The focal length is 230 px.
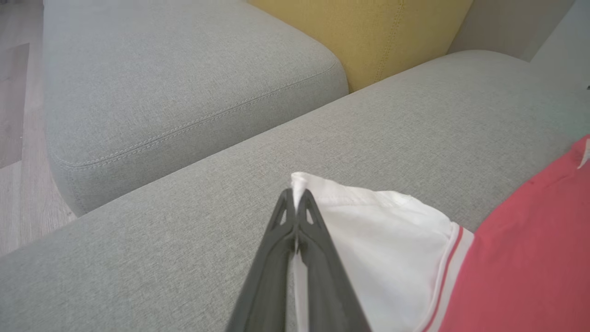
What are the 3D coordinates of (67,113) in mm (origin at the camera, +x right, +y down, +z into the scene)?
(-343, -94, 323)

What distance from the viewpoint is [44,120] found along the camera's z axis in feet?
1.103

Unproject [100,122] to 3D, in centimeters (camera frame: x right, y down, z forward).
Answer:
(-27.4, -7.5, 30.9)

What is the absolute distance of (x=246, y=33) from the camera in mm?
461

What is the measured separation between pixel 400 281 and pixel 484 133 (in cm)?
22.6

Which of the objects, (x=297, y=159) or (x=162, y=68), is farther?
(x=162, y=68)

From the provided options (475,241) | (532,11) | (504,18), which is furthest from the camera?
(504,18)

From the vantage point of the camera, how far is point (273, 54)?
1.398ft

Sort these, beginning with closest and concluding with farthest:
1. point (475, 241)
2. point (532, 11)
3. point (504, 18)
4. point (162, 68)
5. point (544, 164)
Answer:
point (475, 241) → point (544, 164) → point (162, 68) → point (532, 11) → point (504, 18)

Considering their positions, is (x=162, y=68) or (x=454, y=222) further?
(x=162, y=68)

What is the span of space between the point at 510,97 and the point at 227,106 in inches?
16.93

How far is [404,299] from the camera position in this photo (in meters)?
0.145

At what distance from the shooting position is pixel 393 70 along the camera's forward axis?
496mm

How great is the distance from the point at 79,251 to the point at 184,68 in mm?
312

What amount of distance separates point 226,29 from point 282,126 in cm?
31.8

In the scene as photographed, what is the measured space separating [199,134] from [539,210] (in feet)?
1.337

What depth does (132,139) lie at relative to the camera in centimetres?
30.8

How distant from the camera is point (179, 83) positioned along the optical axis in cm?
35.7

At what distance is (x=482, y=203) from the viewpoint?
0.199 meters

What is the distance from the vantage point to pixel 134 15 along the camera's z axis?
1.674 feet

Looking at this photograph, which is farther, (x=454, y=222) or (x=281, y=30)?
(x=281, y=30)

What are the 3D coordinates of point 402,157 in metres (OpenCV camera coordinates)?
(0.113, -0.019, 0.235)

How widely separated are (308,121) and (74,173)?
1.049 ft
